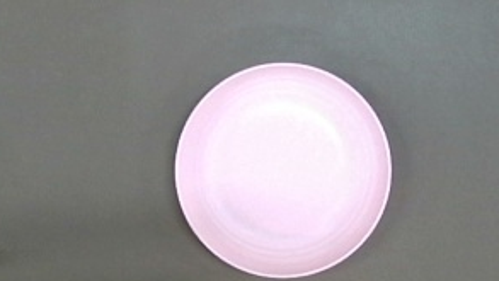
### Test: the pink plate width greater than 10 centimetres?
[1] No
[2] Yes
2

### What's the z-distance of the pink plate from the camera?
[1] 33.7 centimetres
[2] 112.8 centimetres
[3] 61.6 centimetres
3

